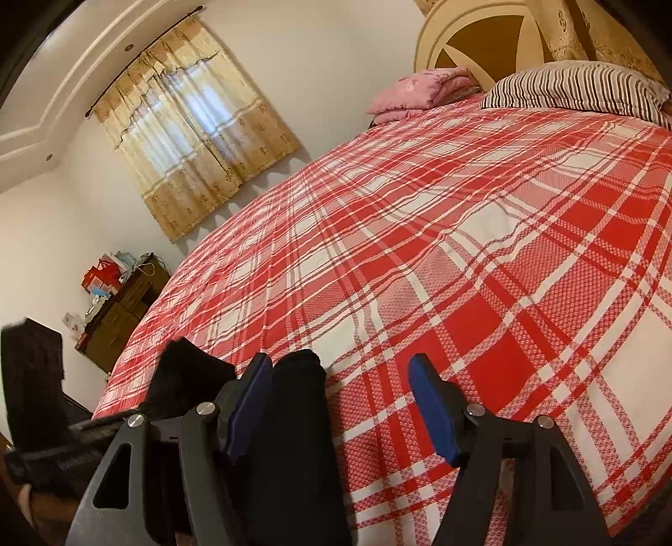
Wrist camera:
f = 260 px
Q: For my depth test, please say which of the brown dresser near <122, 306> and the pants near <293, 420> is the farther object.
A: The brown dresser.
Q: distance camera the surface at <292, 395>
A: 17.1 cm.
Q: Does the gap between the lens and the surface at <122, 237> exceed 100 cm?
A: Yep.
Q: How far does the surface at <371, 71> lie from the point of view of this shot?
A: 168.2 cm.
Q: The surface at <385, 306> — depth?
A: 20.2 cm.
